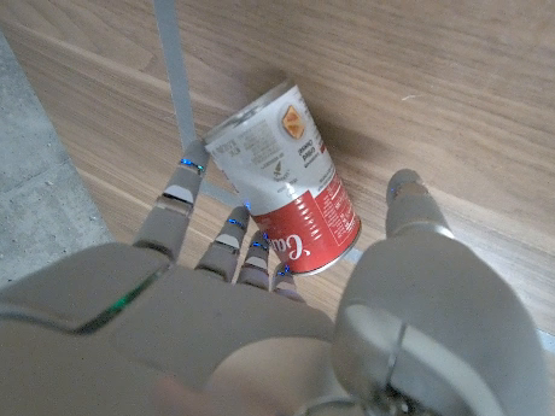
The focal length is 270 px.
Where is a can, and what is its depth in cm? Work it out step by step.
Pixel: (267, 150)
Edges: (245, 108), (342, 255)
Size in pixels = √((342 - 245)² + (255 - 108)²) = 176 px
Real size ≈ 10.1 cm
Depth = focal length · real size / size in pixels = 270 · 10.1 / 176 = 15.5 cm
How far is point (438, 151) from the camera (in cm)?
16.3
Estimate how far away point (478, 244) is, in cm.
18.8
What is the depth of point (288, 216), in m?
0.16
